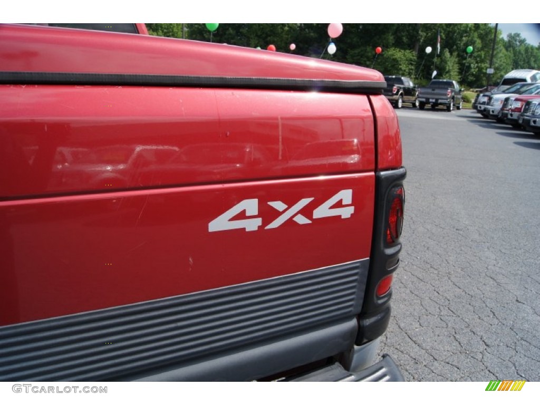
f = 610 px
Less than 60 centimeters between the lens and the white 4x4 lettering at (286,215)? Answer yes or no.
No
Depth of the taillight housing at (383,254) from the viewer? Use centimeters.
159.5 centimeters
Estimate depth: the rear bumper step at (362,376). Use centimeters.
160.8 centimeters
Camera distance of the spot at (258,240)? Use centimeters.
141.2 centimeters
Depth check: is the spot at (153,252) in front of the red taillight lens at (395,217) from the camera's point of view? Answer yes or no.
Yes
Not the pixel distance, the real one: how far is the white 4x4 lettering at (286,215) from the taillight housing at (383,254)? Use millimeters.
327 millimeters
